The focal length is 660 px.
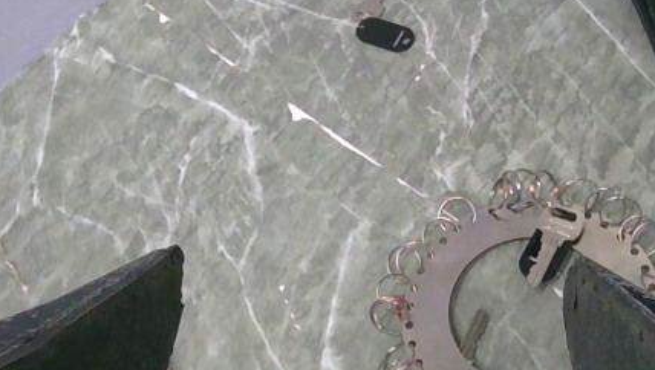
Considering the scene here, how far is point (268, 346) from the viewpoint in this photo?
1.314ft

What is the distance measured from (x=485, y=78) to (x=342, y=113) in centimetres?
10.4

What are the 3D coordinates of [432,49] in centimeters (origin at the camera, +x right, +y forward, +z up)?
(7.7, 47.4, 9.8)

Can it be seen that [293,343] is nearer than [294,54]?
Yes

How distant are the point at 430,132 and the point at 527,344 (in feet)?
0.516

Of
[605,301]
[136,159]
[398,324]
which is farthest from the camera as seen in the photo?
[136,159]

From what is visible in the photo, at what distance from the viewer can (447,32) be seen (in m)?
0.478

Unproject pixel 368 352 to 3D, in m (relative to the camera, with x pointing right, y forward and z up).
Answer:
(0.024, 0.375, -0.095)

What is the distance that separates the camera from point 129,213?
0.499 m

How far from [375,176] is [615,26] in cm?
19.1

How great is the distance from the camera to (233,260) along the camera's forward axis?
1.454ft

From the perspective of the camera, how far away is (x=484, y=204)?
39.6 centimetres

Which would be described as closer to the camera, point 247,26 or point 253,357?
point 253,357

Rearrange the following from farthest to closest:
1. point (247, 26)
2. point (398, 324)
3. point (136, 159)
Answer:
point (247, 26)
point (136, 159)
point (398, 324)

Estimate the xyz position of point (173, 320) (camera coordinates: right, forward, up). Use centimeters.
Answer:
(-3.3, 14.7, -2.9)

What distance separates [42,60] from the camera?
0.638 metres

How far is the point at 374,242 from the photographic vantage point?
0.410m

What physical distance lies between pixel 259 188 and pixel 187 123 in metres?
0.099

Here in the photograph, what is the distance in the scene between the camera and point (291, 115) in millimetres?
490

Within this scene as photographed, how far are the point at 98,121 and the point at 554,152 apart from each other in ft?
1.208

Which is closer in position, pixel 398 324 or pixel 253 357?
pixel 398 324

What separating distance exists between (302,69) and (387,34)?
0.071 metres

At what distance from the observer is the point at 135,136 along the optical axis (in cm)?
53.9
